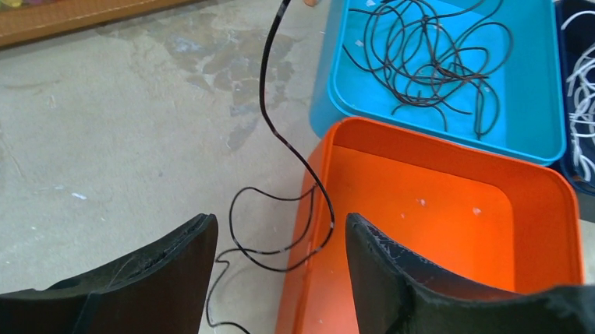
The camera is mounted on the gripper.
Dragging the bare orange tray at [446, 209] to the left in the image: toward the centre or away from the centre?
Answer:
toward the centre
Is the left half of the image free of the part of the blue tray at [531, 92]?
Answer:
yes
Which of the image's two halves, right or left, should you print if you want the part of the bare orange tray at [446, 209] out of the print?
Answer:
left
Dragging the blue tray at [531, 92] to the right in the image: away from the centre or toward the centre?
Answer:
away from the centre
